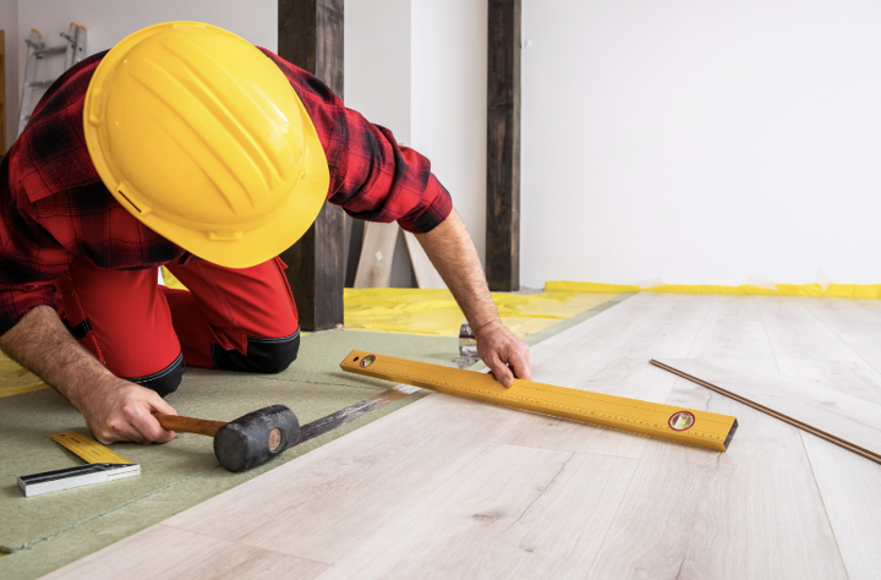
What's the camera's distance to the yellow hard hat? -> Around 90.8 centimetres.
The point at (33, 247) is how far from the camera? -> Around 105.3 centimetres.
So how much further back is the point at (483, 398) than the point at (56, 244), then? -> Around 19.1 centimetres.
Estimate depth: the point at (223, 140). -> Around 91.3 centimetres.
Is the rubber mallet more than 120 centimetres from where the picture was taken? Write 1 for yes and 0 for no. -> 0
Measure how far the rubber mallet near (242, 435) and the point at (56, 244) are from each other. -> Around 40.0 centimetres.
